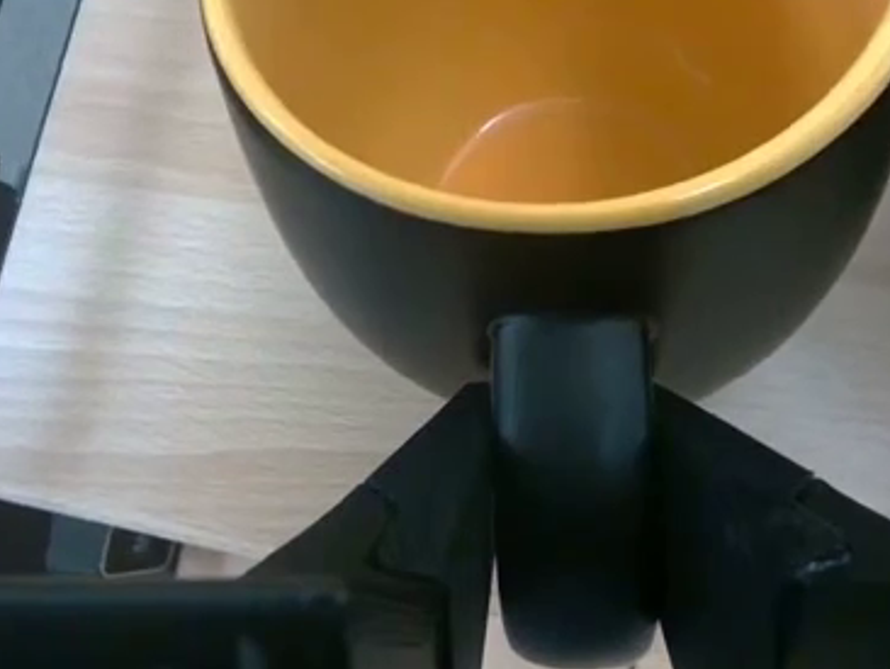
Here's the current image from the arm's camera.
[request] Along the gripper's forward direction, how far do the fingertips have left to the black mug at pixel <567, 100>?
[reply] Roughly 6.3 cm.
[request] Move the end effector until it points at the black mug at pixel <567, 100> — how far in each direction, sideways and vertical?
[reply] 0.7 cm to the right and 3.2 cm up, roughly.
